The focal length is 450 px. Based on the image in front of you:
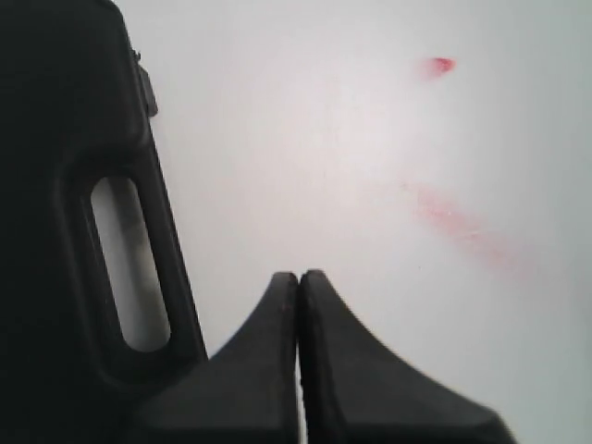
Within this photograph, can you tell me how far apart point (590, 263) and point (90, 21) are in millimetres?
349

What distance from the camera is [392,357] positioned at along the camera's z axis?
0.076m

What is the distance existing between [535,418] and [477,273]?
10.5cm

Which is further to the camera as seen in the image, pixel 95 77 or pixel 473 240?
pixel 473 240

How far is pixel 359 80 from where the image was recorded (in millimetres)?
296

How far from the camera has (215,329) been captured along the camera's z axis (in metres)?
0.263

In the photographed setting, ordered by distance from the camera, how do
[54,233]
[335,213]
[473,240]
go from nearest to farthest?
[54,233] < [335,213] < [473,240]

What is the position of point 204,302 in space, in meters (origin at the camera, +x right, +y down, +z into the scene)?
(-0.051, 0.058, 0.263)

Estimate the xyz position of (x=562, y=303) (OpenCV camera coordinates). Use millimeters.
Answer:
(187, 71, 320)

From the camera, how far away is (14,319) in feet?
0.614

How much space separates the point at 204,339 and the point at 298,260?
0.232ft

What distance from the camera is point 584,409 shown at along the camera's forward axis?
0.318m

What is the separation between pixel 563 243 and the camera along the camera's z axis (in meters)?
0.323

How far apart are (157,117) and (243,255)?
0.310ft

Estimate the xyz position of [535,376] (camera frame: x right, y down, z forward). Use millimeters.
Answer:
(163, 118, 311)

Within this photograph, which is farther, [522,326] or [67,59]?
[522,326]

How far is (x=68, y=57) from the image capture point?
7.95 inches

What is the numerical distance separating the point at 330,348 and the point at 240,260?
0.194 meters

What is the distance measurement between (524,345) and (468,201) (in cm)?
10.4

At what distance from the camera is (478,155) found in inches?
12.31

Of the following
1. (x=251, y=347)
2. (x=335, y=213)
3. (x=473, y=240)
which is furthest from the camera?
(x=473, y=240)

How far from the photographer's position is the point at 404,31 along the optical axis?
12.08 inches
